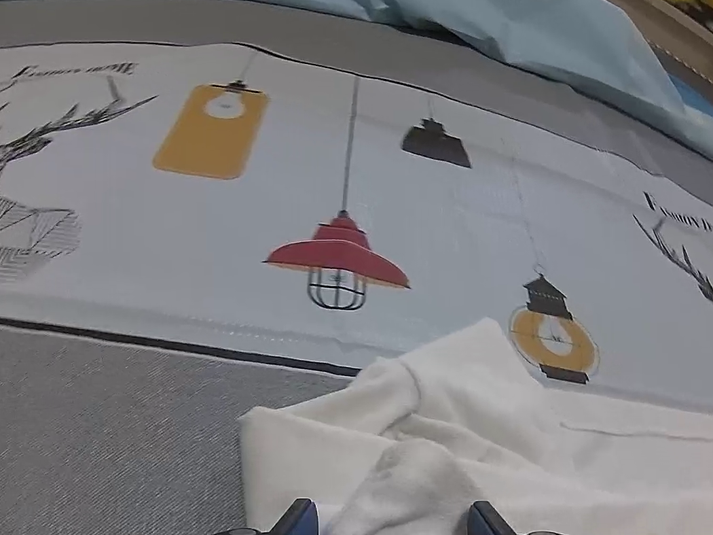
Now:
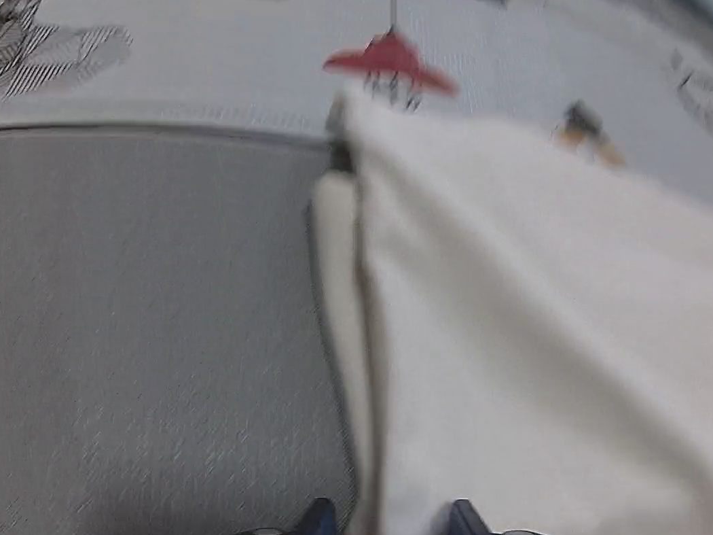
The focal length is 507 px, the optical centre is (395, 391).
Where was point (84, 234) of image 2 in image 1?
[25, 448]
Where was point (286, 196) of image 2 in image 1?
[218, 420]
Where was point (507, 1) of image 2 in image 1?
[470, 163]
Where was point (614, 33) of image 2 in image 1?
[584, 183]
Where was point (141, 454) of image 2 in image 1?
out of view
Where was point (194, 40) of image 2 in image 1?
[140, 231]
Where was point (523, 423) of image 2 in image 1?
out of view
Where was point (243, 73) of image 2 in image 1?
[185, 272]
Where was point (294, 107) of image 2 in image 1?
[233, 313]
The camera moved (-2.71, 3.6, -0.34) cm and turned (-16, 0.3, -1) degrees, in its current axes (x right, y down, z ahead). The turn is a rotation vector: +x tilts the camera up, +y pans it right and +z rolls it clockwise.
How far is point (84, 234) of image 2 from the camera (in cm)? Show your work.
Match in image 1: (25, 448)
Lens distortion: too large to triangulate
Depth ≈ 16.3 cm
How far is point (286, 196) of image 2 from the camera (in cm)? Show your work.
Match in image 1: (218, 420)
Lens distortion: too large to triangulate
Depth ≈ 19.4 cm
